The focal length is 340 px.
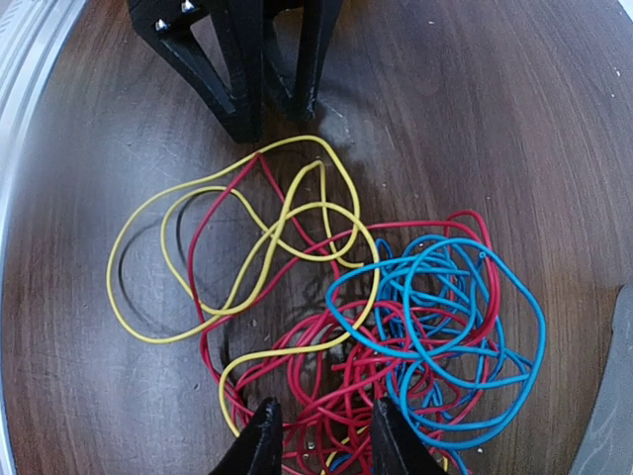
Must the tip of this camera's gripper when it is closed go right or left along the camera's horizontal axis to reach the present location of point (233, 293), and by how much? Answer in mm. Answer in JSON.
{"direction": "left", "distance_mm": 41}

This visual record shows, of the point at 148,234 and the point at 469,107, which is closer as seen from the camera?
the point at 148,234

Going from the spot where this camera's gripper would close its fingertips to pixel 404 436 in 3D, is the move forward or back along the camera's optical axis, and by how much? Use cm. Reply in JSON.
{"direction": "back", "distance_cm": 2.4}

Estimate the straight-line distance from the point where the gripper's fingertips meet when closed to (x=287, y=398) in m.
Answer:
0.054

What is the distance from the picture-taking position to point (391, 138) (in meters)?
0.177

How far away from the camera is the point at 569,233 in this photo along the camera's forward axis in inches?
6.86

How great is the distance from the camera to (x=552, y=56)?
0.217 metres

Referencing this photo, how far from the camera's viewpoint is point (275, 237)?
0.139 m

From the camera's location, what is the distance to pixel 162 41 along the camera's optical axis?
111mm

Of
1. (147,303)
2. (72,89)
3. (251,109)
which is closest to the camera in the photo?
(251,109)

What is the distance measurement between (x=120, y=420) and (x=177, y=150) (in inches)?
5.65

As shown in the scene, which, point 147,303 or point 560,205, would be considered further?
point 560,205

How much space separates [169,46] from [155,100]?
0.068 metres

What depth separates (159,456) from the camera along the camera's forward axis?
12.6cm

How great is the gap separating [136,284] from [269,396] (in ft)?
0.272

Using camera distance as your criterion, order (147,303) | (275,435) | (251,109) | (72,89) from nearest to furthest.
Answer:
(275,435) < (251,109) < (147,303) < (72,89)

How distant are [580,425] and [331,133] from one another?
23.7 centimetres

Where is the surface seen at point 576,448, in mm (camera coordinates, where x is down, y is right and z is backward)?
(136, 162, -140)

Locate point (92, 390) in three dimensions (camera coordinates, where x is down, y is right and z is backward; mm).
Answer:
(79, -116, -130)

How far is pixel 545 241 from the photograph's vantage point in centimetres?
17.1

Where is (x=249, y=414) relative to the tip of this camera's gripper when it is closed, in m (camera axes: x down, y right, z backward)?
(0.023, -0.033, -0.037)

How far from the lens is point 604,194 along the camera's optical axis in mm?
186

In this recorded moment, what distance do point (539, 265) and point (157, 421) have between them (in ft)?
0.723

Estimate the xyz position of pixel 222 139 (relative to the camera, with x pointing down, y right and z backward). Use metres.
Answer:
(-0.051, -0.053, -0.169)

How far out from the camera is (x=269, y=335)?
14.7 centimetres

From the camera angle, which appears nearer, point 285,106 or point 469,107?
point 285,106

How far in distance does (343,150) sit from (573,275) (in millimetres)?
161
